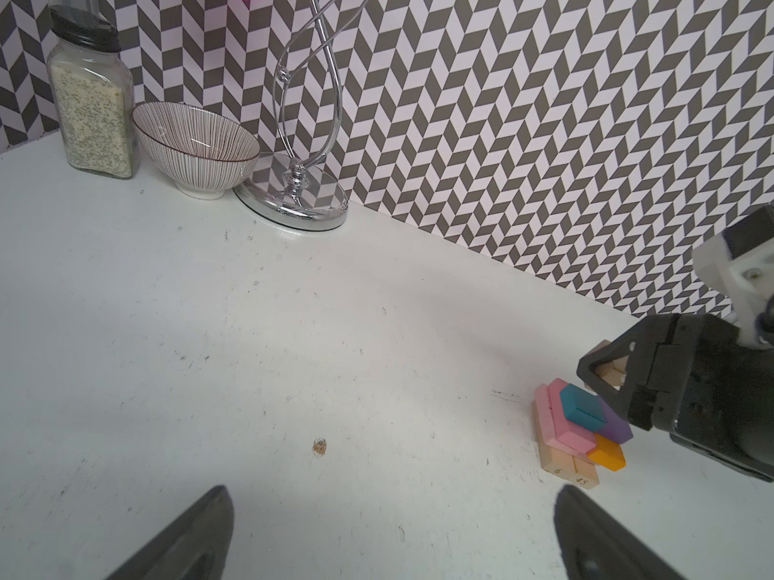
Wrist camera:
Is the chrome stand at (293,206) left or right of the robot hand?
a) right
b) left
b

Checking alignment with the tower at (575,427): does the arm go left or right?
a) right
b) left
a

